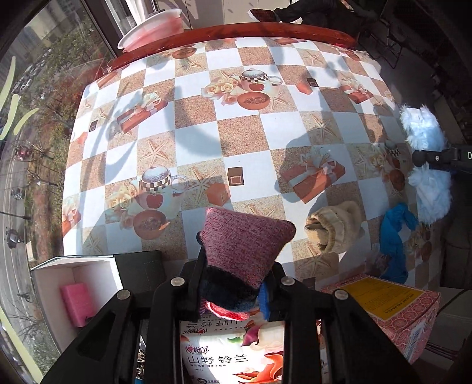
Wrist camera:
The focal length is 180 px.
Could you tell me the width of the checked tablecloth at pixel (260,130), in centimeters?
approx. 6.3 cm
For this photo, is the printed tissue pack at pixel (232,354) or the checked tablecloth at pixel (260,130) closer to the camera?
the printed tissue pack
